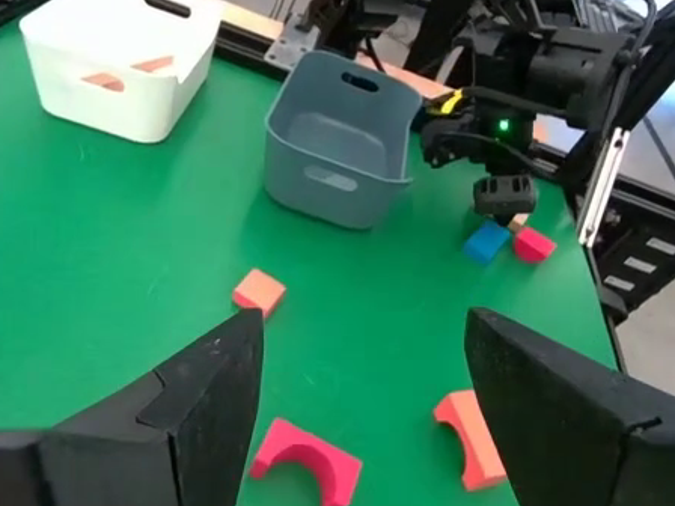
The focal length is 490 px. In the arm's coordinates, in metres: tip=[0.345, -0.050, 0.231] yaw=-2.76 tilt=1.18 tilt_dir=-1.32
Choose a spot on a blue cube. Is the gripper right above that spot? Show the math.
Blue cube: at (485, 243)
Spot straight below the gripper: below the image
Offset right in the image ≈ 0.235 m
Offset up in the image ≈ 0.313 m
Image right, in the arm's axes = (cos(yaw), sin(yaw)) = (cos(-2.76), sin(-2.76)) = (-0.928, -0.372)
Image up, in the arm's axes = (-sin(yaw), cos(yaw)) = (0.372, -0.928)
Move = offset right × image right + offset up × image up = 0.235 × (-0.928, -0.372) + 0.313 × (0.372, -0.928) = (-0.102, -0.378) m
New position = tip + move = (0.345, -0.050) + (-0.102, -0.378) = (0.243, -0.428) m
Length of the move = √((-0.102)² + (-0.378)²) = 0.392 m
Lined up (within 0.02 m)? 0.392 ≥ 0.02, so no
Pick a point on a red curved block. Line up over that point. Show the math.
Red curved block: at (458, 410)
Spot straight below the gripper: below the image
Offset right in the image ≈ 0.156 m
Offset up in the image ≈ 0.109 m
Image right, in the arm's axes = (cos(yaw), sin(yaw)) = (cos(-2.76), sin(-2.76)) = (-0.928, -0.372)
Image up, in the arm's axes = (-sin(yaw), cos(yaw)) = (0.372, -0.928)
Move = offset right × image right + offset up × image up = 0.156 × (-0.928, -0.372) + 0.109 × (0.372, -0.928) = (-0.104, -0.159) m
New position = tip + move = (0.345, -0.050) + (-0.104, -0.159) = (0.241, -0.209) m
Length of the move = √((-0.104)² + (-0.159)²) = 0.190 m
Lined up already (within 0.02 m)? 0.190 ≥ 0.02, so no
